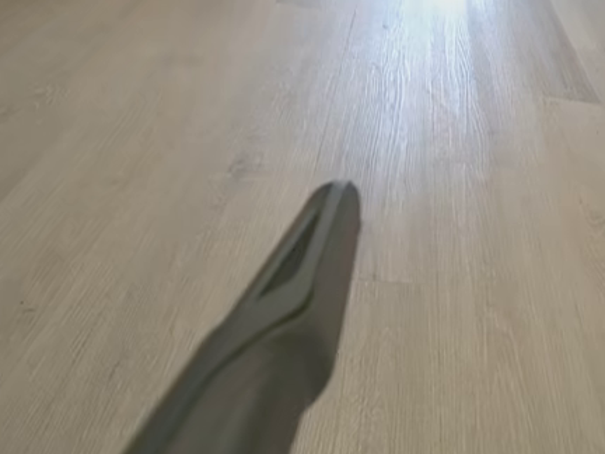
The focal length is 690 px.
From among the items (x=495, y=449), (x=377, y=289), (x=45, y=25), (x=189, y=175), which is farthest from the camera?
(x=45, y=25)

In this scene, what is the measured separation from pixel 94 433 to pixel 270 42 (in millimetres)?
882

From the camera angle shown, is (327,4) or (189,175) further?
(327,4)

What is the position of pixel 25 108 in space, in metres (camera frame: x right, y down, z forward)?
(-0.399, -0.182, 1.152)

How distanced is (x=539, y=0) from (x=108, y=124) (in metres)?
1.174

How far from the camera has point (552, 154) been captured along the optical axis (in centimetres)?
111.3

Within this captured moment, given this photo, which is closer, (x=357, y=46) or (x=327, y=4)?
(x=357, y=46)

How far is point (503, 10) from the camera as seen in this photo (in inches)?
65.19

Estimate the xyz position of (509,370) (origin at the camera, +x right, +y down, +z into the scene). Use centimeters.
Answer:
(22.4, 16.2, 76.1)

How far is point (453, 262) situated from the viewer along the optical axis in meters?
0.898

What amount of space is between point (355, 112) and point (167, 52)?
0.373 m

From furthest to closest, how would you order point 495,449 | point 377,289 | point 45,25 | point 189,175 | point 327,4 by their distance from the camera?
point 327,4
point 45,25
point 189,175
point 377,289
point 495,449

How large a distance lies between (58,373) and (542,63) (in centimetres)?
107.9

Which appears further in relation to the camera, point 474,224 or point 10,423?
point 474,224

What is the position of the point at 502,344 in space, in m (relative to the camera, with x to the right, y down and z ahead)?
(0.224, 0.138, 0.790)

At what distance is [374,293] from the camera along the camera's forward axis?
2.793ft

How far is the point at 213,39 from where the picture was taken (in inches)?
54.79

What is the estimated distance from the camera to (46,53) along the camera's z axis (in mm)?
1297

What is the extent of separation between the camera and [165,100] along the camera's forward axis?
1.195 metres

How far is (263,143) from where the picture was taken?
1105 mm

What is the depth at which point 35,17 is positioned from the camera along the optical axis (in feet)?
4.643

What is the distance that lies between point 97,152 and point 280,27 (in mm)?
545

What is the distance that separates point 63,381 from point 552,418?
476 millimetres
